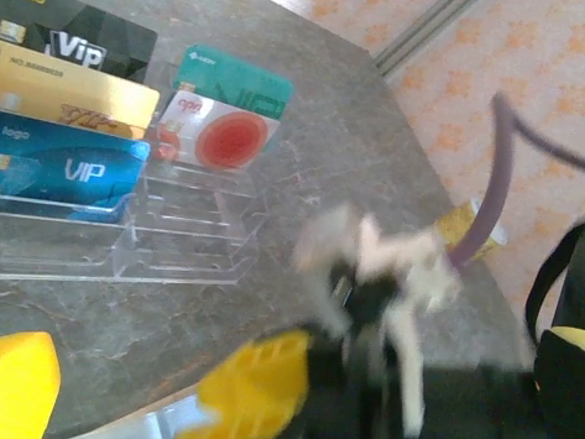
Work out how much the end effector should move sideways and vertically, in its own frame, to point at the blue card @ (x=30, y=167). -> left 13.7 cm, then down 3.3 cm
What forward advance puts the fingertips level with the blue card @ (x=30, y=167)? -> about 15.6 cm
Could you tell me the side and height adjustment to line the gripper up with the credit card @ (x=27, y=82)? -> left 13.2 cm, then up 0.9 cm
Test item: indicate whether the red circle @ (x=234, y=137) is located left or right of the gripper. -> left
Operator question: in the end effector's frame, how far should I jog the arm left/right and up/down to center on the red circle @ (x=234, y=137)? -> left 4.2 cm, then down 5.2 cm
